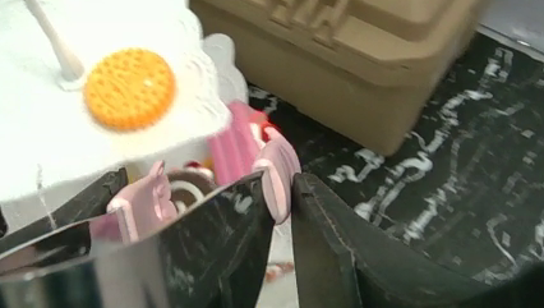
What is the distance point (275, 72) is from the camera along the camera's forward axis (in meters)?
0.530

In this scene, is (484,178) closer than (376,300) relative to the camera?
No

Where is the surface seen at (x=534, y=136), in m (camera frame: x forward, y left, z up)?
(0.548, -0.251, 0.018)

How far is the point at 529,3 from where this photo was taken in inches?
22.98

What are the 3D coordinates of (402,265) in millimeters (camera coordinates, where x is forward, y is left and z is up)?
(86, -20, -17)

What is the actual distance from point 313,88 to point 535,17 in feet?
0.871

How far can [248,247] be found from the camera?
111 mm

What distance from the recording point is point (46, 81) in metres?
0.299

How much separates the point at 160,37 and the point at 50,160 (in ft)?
0.289

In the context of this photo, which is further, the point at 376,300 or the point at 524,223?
the point at 524,223

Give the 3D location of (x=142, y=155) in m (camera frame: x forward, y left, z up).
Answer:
(0.263, 0.062, 0.000)

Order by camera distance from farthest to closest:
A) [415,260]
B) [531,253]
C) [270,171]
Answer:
[531,253], [270,171], [415,260]

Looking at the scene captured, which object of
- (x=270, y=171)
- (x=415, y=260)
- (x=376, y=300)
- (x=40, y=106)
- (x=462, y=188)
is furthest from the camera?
(x=462, y=188)

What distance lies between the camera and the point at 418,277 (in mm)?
78

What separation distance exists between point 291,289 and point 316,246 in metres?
0.392

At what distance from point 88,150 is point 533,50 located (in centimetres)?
50.5

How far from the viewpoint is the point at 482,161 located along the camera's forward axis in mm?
539

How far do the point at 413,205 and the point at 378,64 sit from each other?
0.186m

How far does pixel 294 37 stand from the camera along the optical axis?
422 millimetres

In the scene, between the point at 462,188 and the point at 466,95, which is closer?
the point at 462,188

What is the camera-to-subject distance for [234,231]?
0.354 feet

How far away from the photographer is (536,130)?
1.807 feet
